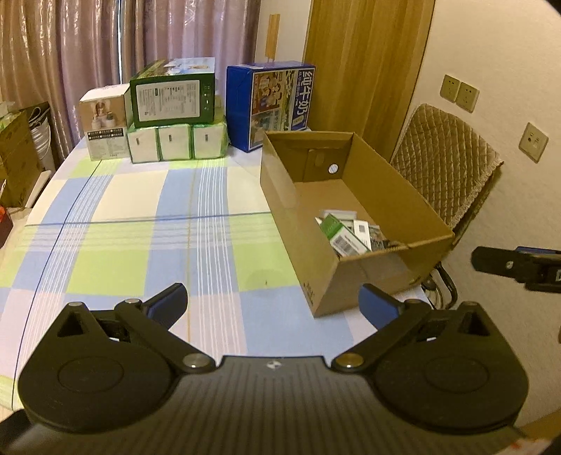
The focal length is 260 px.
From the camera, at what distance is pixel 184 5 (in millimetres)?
1016

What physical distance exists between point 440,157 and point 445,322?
0.895 meters

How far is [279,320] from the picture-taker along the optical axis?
1.153 feet

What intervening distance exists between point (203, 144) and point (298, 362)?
2.060 ft

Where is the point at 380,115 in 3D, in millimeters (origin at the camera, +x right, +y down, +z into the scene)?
(433, -435, 942)

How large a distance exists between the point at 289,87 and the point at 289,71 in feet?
0.163

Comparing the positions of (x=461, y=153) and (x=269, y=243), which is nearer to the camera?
(x=269, y=243)

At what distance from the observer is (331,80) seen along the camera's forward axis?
79.5cm

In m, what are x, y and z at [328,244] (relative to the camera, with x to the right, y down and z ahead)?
(0.060, 0.024, 0.286)

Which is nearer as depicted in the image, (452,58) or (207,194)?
(207,194)

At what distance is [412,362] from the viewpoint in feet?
0.178

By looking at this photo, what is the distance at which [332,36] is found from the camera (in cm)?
68.1

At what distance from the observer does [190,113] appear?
561 millimetres

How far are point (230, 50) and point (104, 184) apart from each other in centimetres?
122.4

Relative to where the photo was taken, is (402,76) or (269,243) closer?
(269,243)

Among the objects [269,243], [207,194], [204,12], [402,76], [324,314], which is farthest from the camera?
[204,12]

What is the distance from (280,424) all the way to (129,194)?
22.99 inches

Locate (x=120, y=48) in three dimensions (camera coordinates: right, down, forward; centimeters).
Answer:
(-88.3, -100.4, 106.1)

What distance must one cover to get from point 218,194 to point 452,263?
0.863 meters

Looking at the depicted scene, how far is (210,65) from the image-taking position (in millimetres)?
562

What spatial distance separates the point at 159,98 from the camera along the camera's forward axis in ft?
1.682

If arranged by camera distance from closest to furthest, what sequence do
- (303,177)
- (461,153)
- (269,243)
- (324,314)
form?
1. (324,314)
2. (269,243)
3. (303,177)
4. (461,153)

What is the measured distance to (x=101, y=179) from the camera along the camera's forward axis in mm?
543
